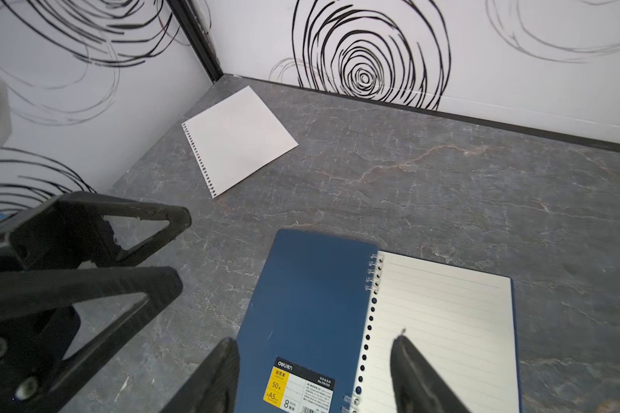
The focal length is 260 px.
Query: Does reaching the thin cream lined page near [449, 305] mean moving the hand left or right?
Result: right
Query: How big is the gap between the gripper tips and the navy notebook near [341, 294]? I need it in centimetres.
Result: about 23.2 cm
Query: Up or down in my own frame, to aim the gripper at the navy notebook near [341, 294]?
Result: down
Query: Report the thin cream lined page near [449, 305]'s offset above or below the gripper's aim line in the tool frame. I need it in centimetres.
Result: down by 13.7 cm
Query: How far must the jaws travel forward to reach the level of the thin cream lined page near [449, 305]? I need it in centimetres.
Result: about 14.7 cm
